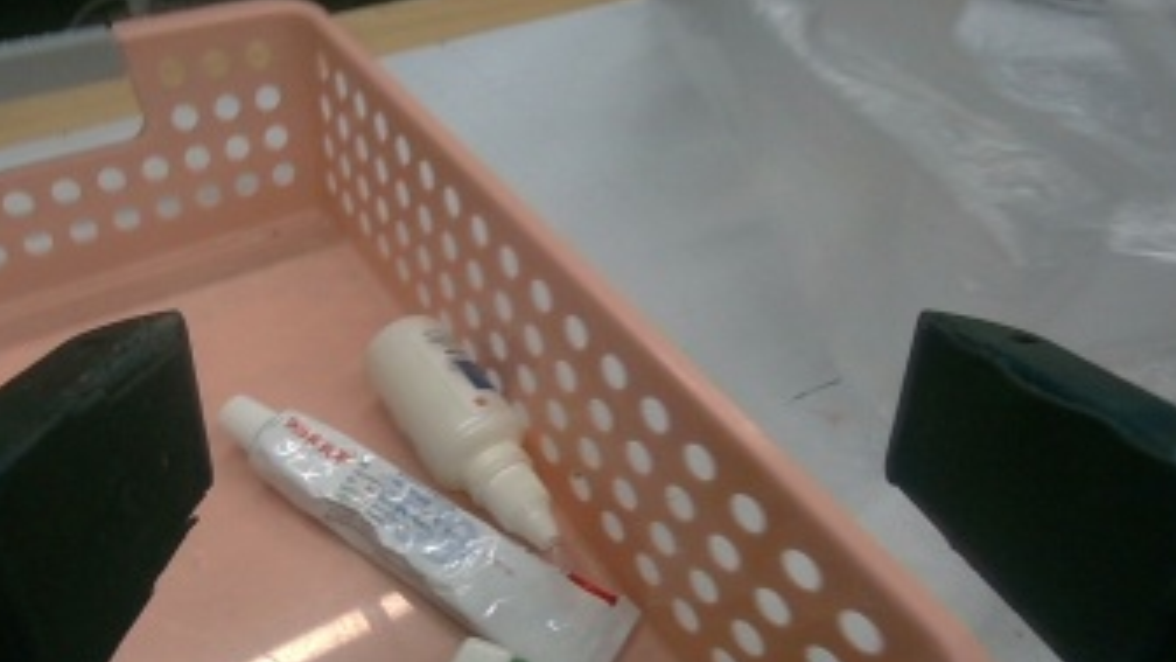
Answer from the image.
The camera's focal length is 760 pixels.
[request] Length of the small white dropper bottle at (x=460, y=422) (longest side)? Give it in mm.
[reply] Best guess, 81 millimeters.
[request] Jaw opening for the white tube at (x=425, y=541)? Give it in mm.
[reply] roughly 25 millimeters
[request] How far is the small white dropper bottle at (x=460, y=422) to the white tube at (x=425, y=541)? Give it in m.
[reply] About 0.034 meters, straight-line.
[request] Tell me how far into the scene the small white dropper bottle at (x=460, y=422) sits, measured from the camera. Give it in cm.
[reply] That's 21.6 centimeters.
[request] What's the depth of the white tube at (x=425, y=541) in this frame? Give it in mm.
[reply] I'd estimate 207 millimeters.
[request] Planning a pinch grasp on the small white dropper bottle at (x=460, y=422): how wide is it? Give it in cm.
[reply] Looks like 3.0 centimeters.
